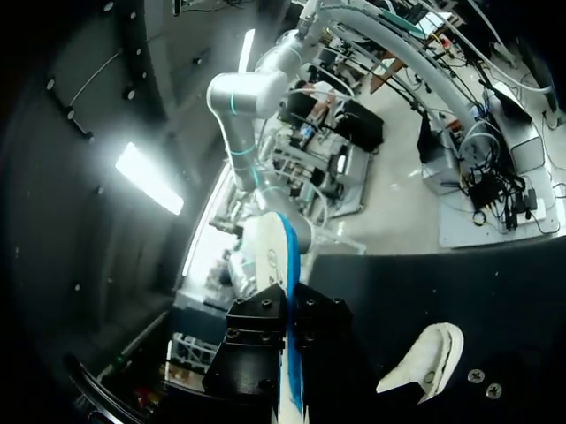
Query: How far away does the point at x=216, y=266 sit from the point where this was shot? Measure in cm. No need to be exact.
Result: 449 cm
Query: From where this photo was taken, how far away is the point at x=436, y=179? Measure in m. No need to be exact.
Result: 0.74 m
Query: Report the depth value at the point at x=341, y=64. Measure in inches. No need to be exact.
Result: 110 in
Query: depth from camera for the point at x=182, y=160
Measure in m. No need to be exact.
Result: 3.00 m
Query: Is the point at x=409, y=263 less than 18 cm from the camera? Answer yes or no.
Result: No
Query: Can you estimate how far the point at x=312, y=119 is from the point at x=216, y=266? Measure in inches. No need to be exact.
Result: 161 in
